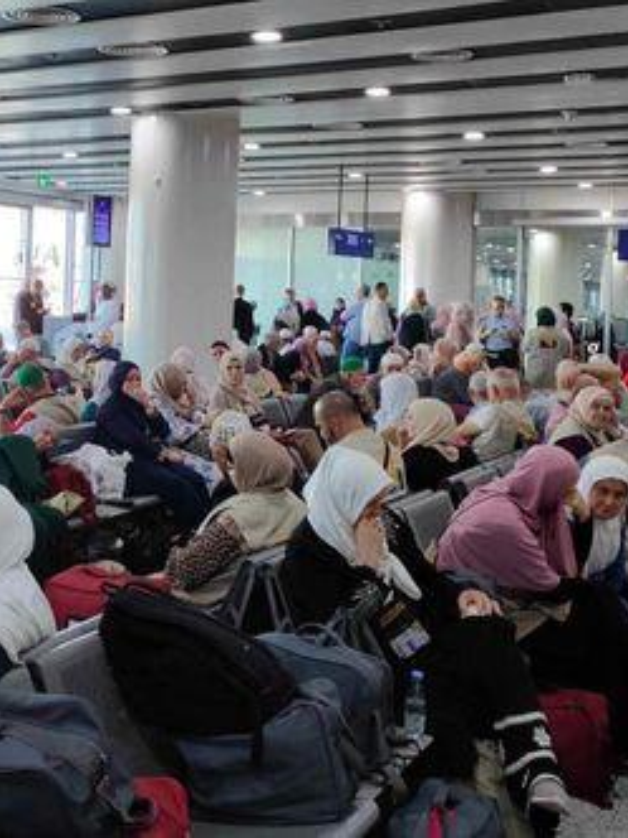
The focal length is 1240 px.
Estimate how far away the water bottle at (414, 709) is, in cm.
428.9
